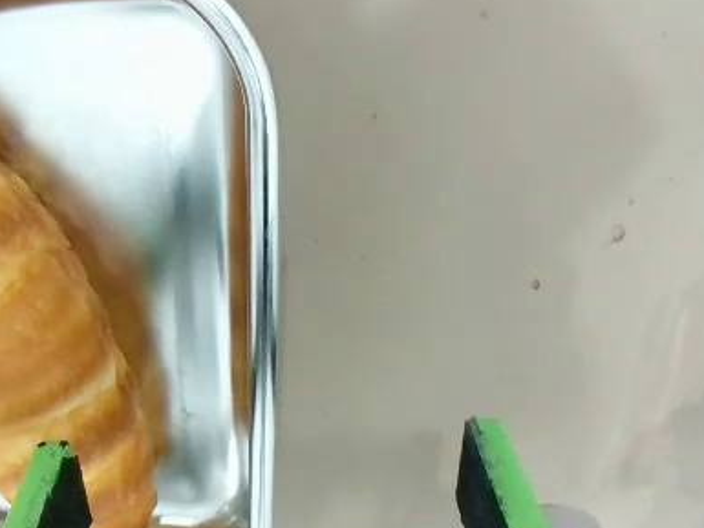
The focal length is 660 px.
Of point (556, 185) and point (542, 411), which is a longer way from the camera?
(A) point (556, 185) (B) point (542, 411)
(B)
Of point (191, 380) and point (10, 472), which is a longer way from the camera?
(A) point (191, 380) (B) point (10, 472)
(A)
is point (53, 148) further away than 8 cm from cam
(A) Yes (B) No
(A)
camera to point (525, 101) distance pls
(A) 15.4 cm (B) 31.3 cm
(A)
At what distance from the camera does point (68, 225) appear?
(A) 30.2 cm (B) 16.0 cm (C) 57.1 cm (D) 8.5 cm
(B)
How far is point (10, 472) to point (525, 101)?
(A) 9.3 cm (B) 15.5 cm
(B)
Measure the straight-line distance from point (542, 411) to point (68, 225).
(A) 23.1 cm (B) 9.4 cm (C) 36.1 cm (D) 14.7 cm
(D)
